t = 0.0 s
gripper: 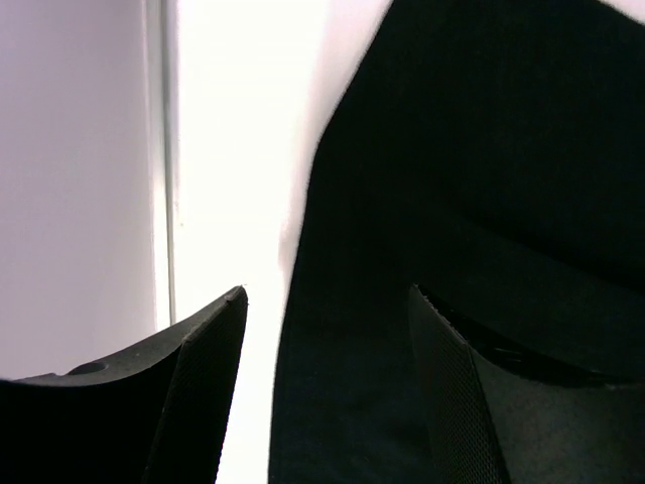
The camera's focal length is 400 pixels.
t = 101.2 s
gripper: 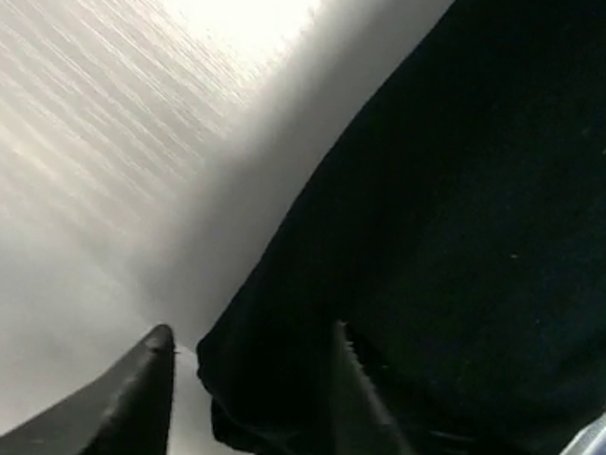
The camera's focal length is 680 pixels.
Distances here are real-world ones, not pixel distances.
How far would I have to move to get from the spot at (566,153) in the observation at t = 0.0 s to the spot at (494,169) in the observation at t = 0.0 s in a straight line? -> The segment joining the spot at (566,153) in the observation at t = 0.0 s and the spot at (494,169) in the observation at t = 0.0 s has a length of 2 centimetres.
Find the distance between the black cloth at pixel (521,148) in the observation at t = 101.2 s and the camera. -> The distance between the camera and the black cloth at pixel (521,148) in the observation at t = 101.2 s comes out to 16 centimetres.
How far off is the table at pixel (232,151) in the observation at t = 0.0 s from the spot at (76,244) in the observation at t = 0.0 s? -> The estimated distance from the table at pixel (232,151) in the observation at t = 0.0 s to the spot at (76,244) in the observation at t = 0.0 s is 10 centimetres.
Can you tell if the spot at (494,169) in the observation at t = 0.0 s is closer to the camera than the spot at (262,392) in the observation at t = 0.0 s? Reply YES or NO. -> YES.
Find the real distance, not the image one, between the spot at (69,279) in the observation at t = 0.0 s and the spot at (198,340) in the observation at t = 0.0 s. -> Measured point to point, the spot at (69,279) in the observation at t = 0.0 s and the spot at (198,340) in the observation at t = 0.0 s are 15 centimetres apart.
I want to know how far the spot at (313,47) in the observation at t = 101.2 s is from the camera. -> The distance from the camera to the spot at (313,47) in the observation at t = 101.2 s is 17 centimetres.
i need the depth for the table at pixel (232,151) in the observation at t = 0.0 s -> From where the picture was taken, the table at pixel (232,151) in the observation at t = 0.0 s is about 18 centimetres away.
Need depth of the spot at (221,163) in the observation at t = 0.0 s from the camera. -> The scene depth at the spot at (221,163) in the observation at t = 0.0 s is 18 centimetres.
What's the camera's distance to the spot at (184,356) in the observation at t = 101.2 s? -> The spot at (184,356) in the observation at t = 101.2 s appears at a camera distance of 18 centimetres.
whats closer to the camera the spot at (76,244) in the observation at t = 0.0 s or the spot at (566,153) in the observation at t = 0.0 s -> Out of the spot at (76,244) in the observation at t = 0.0 s and the spot at (566,153) in the observation at t = 0.0 s, closest to the camera is the spot at (566,153) in the observation at t = 0.0 s.
